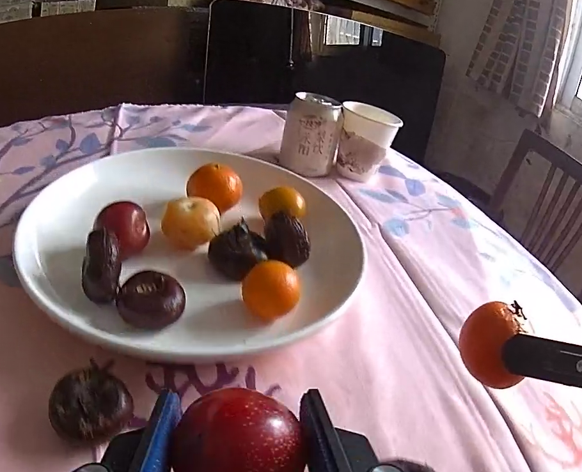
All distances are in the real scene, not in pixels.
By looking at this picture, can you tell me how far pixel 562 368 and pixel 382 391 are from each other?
118 millimetres

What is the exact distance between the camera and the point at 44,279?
0.208 metres

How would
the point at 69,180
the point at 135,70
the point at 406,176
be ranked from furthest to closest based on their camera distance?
the point at 135,70, the point at 406,176, the point at 69,180

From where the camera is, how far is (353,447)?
0.084 metres

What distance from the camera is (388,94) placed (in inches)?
54.08

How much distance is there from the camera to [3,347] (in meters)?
0.181

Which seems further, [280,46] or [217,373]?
[280,46]

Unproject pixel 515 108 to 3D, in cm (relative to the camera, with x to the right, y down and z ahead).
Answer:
(86.2, -51.6, 127.7)

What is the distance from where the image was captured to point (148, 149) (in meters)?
0.355

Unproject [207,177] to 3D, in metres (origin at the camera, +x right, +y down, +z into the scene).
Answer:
(-0.067, -0.049, 0.316)

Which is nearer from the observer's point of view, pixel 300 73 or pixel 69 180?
pixel 69 180

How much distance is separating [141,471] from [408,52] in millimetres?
1530

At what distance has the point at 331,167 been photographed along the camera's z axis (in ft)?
1.554

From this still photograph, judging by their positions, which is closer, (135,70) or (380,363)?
(380,363)

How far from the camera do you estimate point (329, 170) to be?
1.534ft

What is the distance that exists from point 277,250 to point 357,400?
0.375 feet

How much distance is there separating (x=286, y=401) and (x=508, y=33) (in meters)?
1.531

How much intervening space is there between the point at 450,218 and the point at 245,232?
0.895 ft

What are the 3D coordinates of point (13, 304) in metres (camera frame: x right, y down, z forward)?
(-0.181, 0.039, 0.209)

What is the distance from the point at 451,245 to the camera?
1.271 ft

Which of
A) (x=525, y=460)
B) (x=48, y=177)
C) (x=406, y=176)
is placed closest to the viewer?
(x=525, y=460)

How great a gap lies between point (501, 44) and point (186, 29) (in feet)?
3.614

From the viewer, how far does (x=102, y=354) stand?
0.200 m
